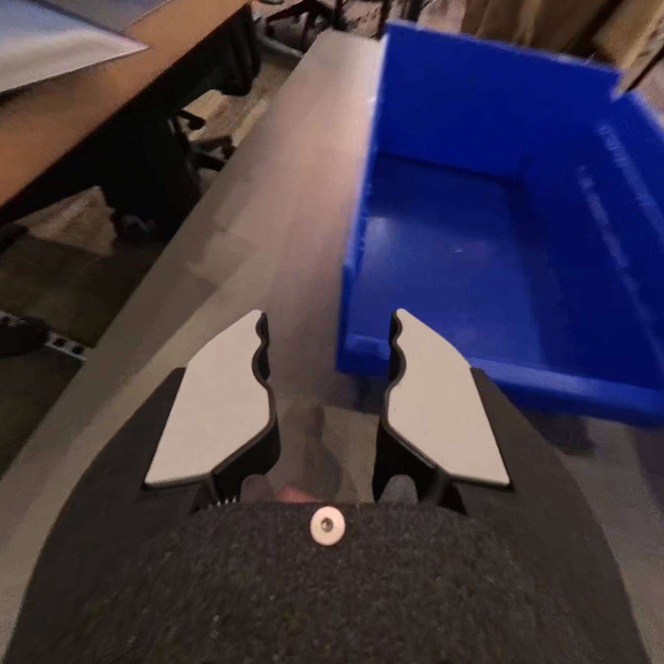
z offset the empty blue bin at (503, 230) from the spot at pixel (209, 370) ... 20 cm
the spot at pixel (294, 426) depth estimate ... 18 cm
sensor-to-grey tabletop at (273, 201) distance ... 27 cm
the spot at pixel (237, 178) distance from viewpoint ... 28 cm
